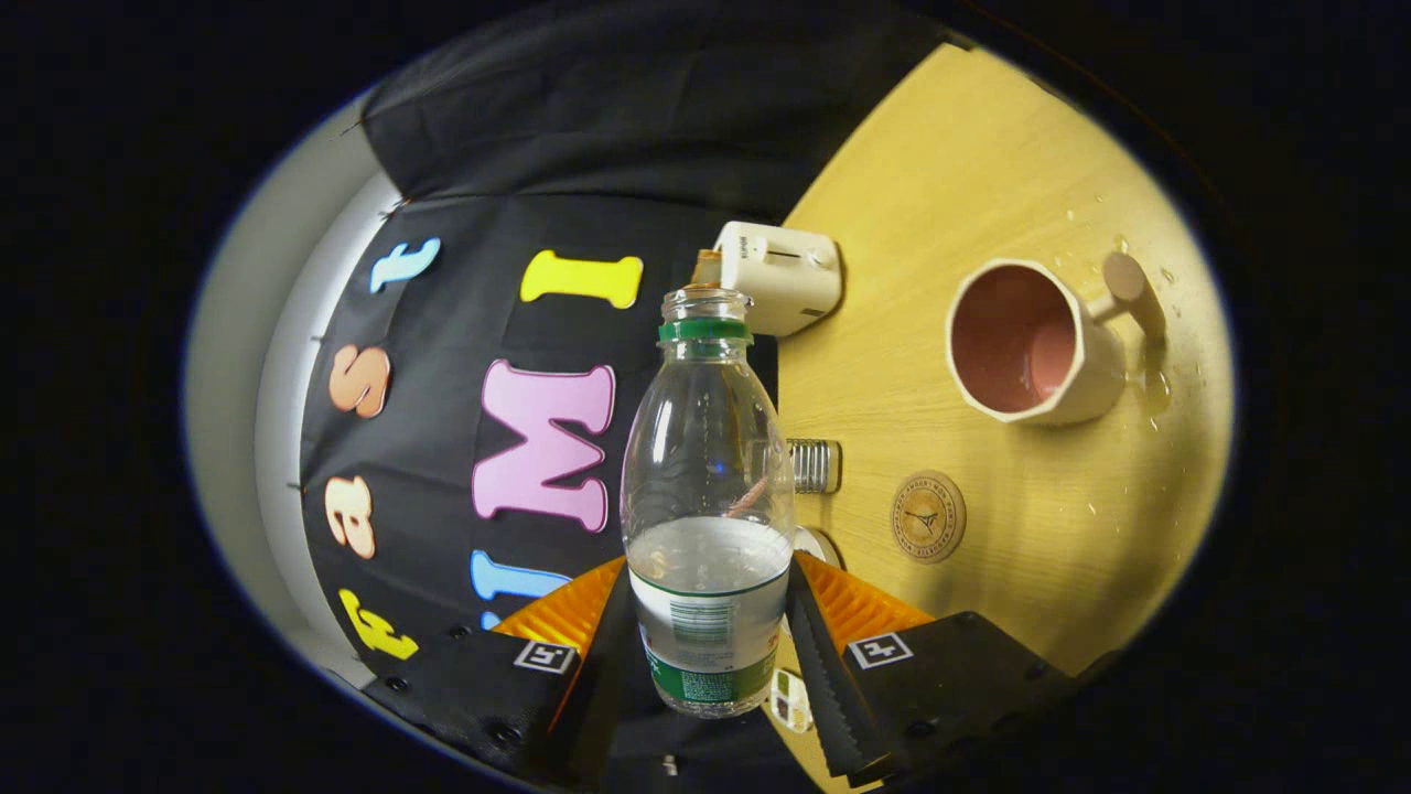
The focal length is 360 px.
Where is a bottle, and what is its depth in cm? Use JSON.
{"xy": [708, 470], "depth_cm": 10.5}
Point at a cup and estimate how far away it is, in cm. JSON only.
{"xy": [1011, 332], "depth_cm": 14.5}
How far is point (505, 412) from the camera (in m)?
0.628
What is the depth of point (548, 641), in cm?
7.3
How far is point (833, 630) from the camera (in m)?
0.082
